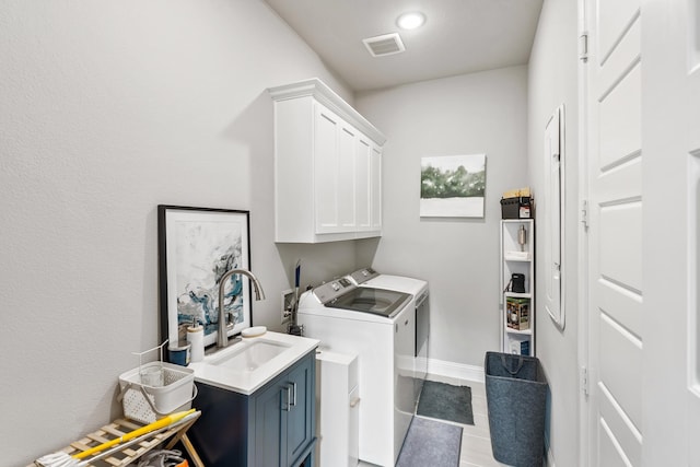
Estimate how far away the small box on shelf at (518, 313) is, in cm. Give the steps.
Opposite edges: (518, 297), (518, 330)
True size ≈ 26.7 cm
Size in pixels = 330 − 297 = 33 px
Focal length ≈ 320 px
Distance from the camera = focal length × true size / size in pixels = 320 × 26.7 / 33 = 258.9 cm
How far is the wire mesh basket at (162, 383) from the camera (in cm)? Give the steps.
Opposite edges: (154, 347), (154, 421)
True size ≈ 27.7 cm
Size in pixels = 421 − 347 = 74 px
Distance from the camera = focal length × true size / size in pixels = 320 × 27.7 / 74 = 119.8 cm
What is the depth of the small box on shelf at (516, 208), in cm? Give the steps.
Opposite edges: (500, 207), (532, 207)
True size ≈ 25.3 cm
Size in pixels = 532 − 500 = 32 px
Distance from the camera = focal length × true size / size in pixels = 320 × 25.3 / 32 = 253.0 cm
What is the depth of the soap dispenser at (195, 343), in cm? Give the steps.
Opposite edges: (195, 317), (195, 362)
True size ≈ 20.1 cm
Size in pixels = 362 − 317 = 45 px
Distance from the camera = focal length × true size / size in pixels = 320 × 20.1 / 45 = 142.9 cm
